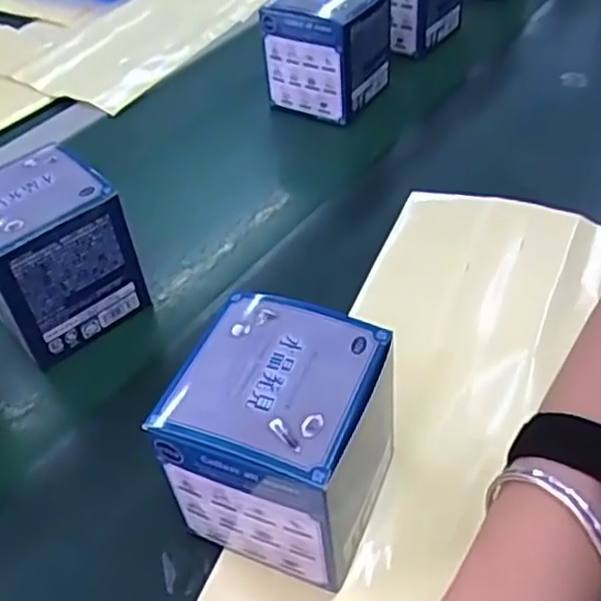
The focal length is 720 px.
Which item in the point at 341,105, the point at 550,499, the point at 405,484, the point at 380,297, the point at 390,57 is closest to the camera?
the point at 550,499

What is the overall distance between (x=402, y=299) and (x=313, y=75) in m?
0.241

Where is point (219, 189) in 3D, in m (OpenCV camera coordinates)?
(-0.075, -0.102, 0.656)

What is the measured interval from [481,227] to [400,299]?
0.079 meters

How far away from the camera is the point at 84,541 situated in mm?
360

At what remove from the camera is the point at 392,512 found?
1.157 ft

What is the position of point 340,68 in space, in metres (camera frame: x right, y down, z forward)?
(0.032, -0.183, 0.559)

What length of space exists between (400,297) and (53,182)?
0.214 meters

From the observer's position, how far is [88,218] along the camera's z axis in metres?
0.396

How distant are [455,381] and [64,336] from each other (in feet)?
0.755

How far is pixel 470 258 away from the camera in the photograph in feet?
1.466

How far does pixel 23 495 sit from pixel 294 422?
19.0 cm

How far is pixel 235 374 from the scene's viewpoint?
29.7 cm

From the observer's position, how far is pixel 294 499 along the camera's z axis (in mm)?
278

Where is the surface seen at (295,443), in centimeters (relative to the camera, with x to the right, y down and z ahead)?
(-0.2, 5.4, 27.4)

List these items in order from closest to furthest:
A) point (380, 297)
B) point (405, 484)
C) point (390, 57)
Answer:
1. point (405, 484)
2. point (380, 297)
3. point (390, 57)

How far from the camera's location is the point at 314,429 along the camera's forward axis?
279 millimetres

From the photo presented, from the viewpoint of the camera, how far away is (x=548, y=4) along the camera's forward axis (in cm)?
75.9

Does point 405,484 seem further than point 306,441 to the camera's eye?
Yes

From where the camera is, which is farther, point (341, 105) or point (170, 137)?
point (170, 137)

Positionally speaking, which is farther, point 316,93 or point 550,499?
point 316,93

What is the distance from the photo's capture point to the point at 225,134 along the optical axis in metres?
0.646

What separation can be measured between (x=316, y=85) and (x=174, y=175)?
16.0cm
